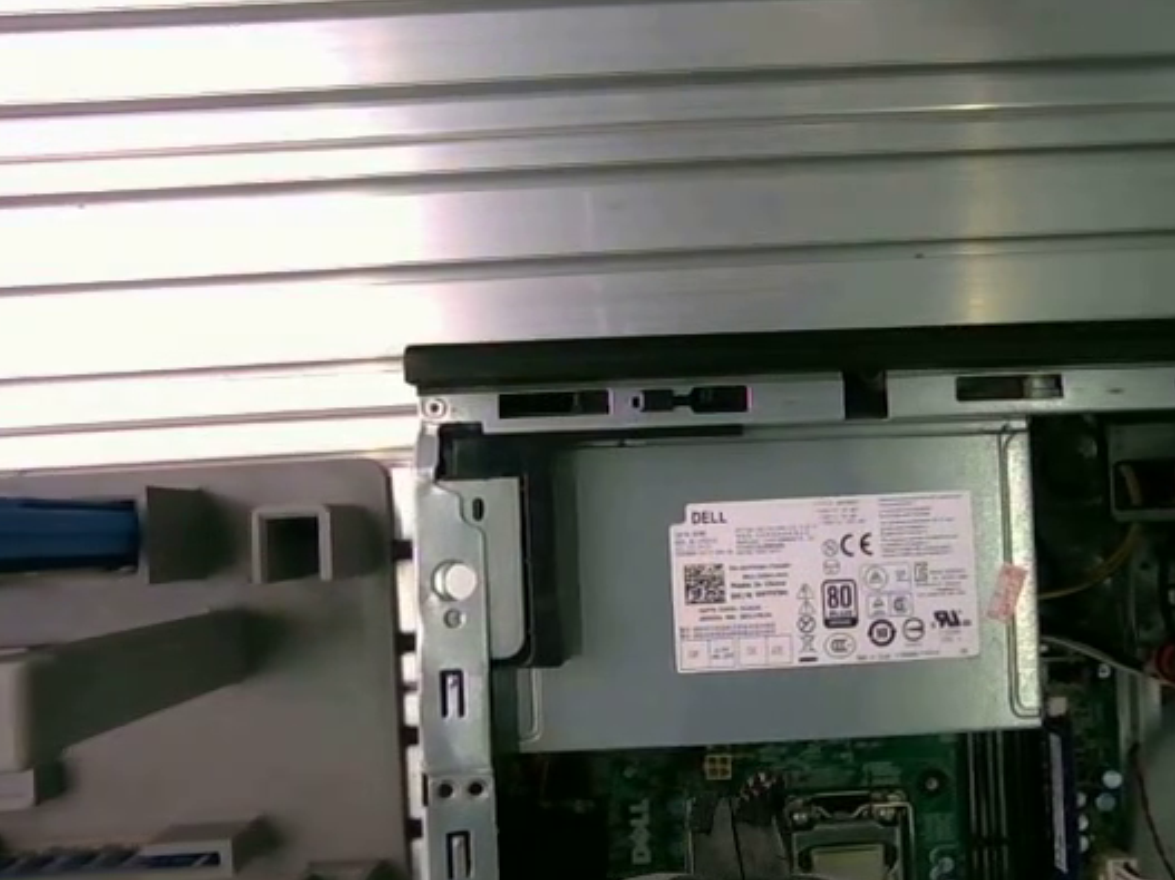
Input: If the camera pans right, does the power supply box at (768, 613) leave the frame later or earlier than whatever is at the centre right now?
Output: later
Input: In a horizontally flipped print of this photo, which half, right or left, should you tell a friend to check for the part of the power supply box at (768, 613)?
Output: left
